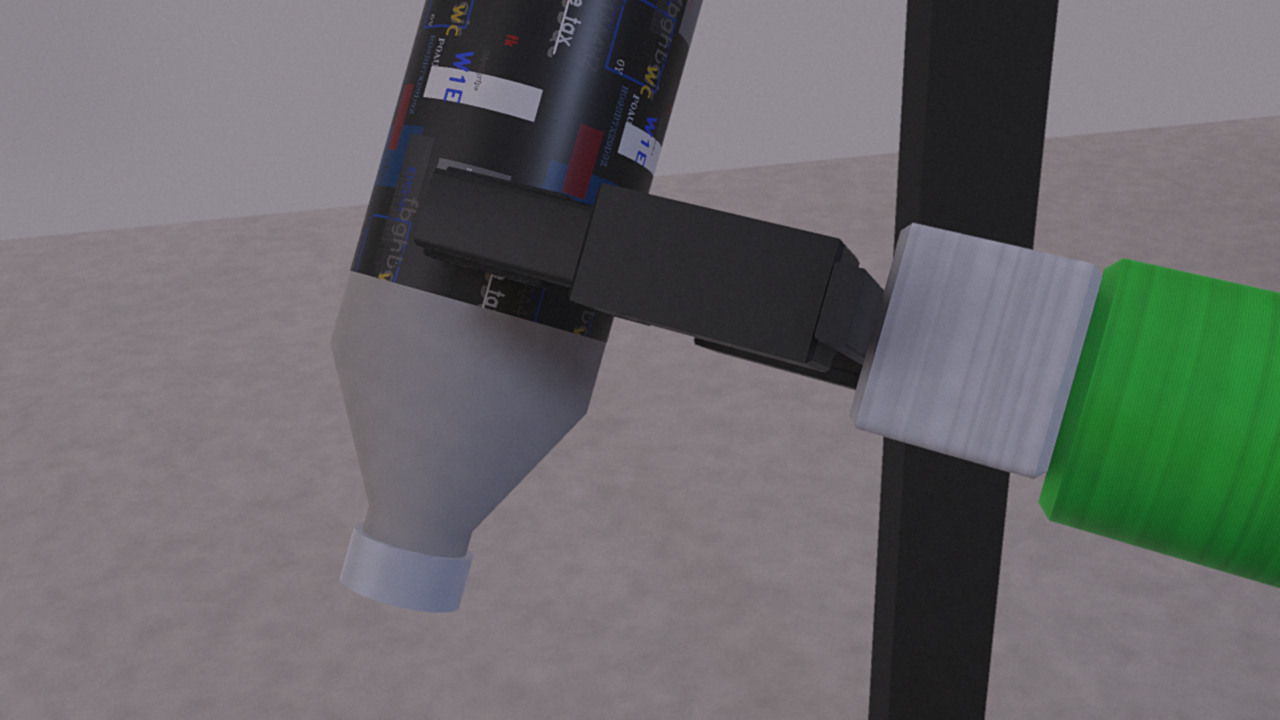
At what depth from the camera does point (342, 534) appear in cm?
222.0

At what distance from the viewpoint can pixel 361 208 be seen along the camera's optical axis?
4.053 m

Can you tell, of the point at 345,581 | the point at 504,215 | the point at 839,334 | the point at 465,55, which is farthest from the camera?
the point at 345,581

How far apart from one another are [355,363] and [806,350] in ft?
0.365

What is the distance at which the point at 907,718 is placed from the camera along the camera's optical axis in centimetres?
130.8

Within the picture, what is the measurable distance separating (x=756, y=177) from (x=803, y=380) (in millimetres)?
1634

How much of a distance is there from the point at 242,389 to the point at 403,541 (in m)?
2.646

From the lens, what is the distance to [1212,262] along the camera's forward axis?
3337 mm

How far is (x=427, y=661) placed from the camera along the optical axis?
1880 millimetres

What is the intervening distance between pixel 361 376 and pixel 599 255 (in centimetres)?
7.5

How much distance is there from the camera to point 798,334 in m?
0.222

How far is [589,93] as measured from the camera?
0.900 ft

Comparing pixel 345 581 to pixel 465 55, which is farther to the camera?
pixel 345 581

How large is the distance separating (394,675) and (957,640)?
3.017ft

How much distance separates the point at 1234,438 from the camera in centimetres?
22.3

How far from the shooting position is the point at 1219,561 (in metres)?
0.238

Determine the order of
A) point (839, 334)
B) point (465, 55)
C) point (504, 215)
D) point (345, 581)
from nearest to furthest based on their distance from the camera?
point (839, 334), point (504, 215), point (465, 55), point (345, 581)

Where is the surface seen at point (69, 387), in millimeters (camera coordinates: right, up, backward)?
(-1312, -63, -2839)

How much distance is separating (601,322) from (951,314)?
3.55 inches

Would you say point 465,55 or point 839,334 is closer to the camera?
point 839,334

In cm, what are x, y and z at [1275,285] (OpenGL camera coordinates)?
(163.1, 19.1, -316.9)

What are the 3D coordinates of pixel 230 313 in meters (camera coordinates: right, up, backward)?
(-1.071, 0.122, -3.231)
